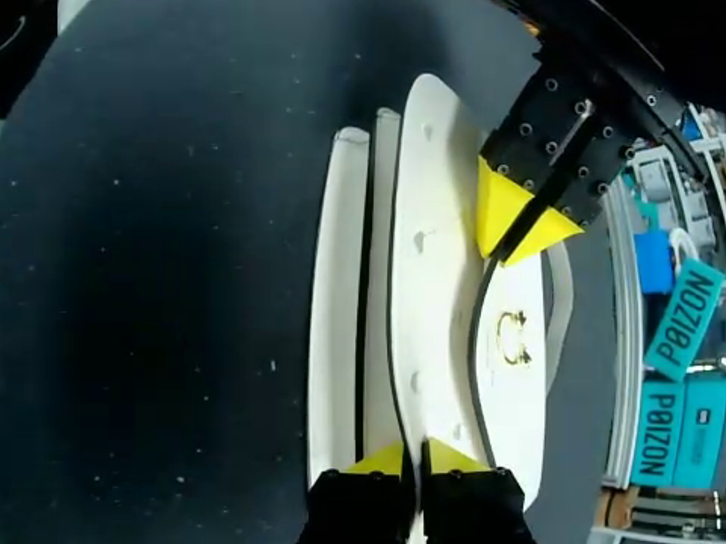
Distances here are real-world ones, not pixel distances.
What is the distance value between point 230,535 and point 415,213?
148mm

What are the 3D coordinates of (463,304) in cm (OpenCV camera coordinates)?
(3.9, 1.2, 12.1)

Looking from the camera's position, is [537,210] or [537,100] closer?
[537,100]

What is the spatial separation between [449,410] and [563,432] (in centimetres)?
25.7

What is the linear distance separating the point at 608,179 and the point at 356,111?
0.435 feet

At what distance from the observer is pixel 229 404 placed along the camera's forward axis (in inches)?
4.23

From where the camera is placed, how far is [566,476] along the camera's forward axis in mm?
256

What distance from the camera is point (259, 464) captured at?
0.107 meters

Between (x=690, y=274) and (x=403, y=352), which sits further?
(x=690, y=274)

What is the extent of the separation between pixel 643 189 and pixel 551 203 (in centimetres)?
284.9

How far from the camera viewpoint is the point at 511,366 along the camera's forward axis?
0.135m

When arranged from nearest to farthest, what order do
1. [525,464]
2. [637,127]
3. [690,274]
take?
[637,127], [525,464], [690,274]

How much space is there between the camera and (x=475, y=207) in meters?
0.136

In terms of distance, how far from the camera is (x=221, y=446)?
0.101 m

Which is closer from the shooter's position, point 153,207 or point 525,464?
point 153,207

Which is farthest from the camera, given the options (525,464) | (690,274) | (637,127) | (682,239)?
(682,239)

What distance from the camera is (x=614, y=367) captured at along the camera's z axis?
386 mm

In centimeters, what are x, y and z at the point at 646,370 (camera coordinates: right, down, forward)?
(83.3, 26.6, 63.9)

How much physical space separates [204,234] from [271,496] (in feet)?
0.355

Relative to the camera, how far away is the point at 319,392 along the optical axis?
0.125 m

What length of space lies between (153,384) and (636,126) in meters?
0.207

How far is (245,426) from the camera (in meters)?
0.109

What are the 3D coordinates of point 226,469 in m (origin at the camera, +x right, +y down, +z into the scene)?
(-0.057, 0.073, 0.100)
